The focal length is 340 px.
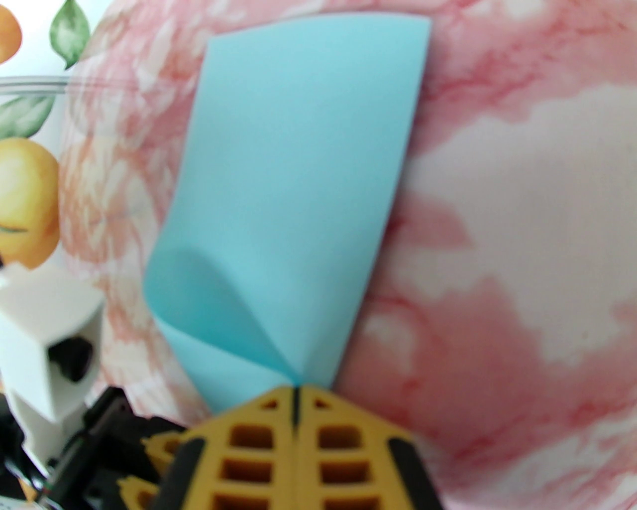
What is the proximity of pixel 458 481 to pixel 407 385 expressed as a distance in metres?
0.04

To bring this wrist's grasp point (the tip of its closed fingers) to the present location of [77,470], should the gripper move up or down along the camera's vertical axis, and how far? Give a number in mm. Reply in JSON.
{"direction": "down", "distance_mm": 45}

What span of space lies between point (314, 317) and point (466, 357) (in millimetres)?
41

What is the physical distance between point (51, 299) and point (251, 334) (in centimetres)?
7.0

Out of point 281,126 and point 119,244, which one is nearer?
point 281,126

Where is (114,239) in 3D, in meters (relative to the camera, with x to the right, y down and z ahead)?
(-0.139, -0.004, 0.219)

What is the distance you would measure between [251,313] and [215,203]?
3.7 cm

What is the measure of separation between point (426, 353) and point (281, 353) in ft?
0.14

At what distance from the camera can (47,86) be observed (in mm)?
455

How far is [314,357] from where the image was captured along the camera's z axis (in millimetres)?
89

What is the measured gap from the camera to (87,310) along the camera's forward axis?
0.09 meters

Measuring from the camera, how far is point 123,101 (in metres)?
0.19

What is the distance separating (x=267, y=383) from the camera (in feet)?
0.33

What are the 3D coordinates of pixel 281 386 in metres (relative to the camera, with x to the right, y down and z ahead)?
(-0.005, 0.041, 0.089)

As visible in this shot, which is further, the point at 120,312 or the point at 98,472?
the point at 120,312

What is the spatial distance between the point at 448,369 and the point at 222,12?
0.15m

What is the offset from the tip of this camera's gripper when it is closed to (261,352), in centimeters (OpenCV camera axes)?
(-1.5, -1.5, 1.0)

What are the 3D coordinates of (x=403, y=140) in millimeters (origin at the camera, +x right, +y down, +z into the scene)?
(22, -23, 68)

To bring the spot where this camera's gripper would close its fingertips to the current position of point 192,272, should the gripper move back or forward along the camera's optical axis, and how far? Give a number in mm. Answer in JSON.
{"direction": "forward", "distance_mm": 26}

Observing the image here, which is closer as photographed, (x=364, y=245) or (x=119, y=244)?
(x=364, y=245)

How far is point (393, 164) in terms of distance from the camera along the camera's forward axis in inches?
2.75

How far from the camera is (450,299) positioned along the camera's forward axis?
0.220ft

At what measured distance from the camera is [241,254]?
0.10m

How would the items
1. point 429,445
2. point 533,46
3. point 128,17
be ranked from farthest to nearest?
point 128,17 > point 429,445 > point 533,46

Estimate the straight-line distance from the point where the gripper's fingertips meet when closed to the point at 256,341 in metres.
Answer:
0.03

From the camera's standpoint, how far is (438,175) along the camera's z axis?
66mm

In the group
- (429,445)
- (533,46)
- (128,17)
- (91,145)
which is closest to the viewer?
(533,46)
